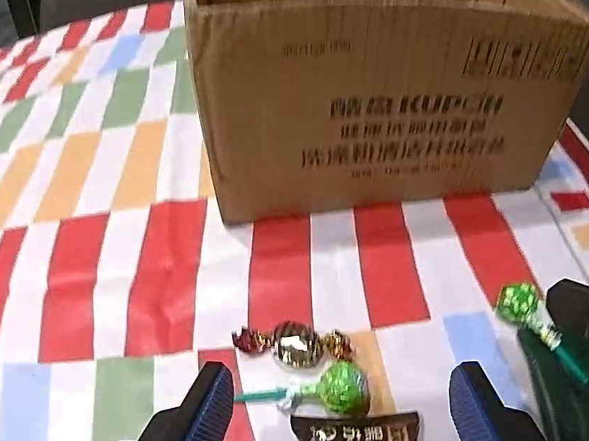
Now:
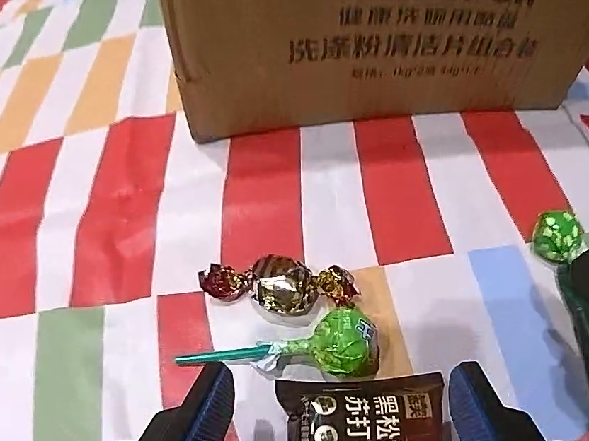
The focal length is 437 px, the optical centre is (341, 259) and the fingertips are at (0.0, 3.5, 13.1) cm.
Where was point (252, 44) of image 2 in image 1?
[272, 152]
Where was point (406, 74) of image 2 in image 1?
[395, 173]
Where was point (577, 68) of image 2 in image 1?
[544, 152]
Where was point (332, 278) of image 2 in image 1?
[334, 339]
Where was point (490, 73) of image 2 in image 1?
[466, 167]
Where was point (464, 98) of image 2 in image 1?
[445, 187]
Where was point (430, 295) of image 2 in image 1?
[411, 353]
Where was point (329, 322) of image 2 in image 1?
[332, 372]
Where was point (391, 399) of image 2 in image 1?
[377, 430]
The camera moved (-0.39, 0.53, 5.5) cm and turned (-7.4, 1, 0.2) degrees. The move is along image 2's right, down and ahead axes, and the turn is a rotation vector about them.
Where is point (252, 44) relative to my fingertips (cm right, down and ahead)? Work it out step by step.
Match in image 1: (272, 152)
Lens distortion: too large to triangulate
Estimated depth ≈ 17.0 cm
Right of the camera ≈ -3.8 cm
Down from the camera ≈ -9.3 cm
Offset = (right, down, depth) − fingertips = (-3.8, -9.3, 17.0) − (0.0, 3.5, 13.1) = (-3.8, -12.8, 3.9) cm
If I closed now, would that point be between the fingertips? no
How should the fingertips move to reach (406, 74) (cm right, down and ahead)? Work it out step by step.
Match in image 1: (395, 173)
Lens distortion: too large to triangulate
Estimated depth ≈ 20.6 cm
Right of the camera ≈ 3.3 cm
Down from the camera ≈ -9.4 cm
Offset = (right, down, depth) − fingertips = (3.3, -9.4, 20.6) − (0.0, 3.5, 13.1) = (3.3, -12.9, 7.5) cm
If I closed now, would that point be between the fingertips? no
